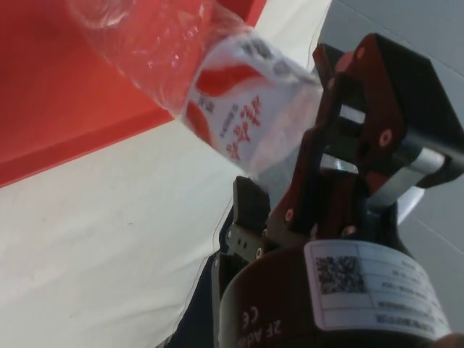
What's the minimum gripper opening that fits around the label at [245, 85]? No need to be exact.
That'd be about 6 centimeters.
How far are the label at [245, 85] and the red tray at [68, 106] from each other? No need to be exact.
Around 17 centimeters, point to point.
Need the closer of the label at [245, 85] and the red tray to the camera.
It looks like the label is nearer.
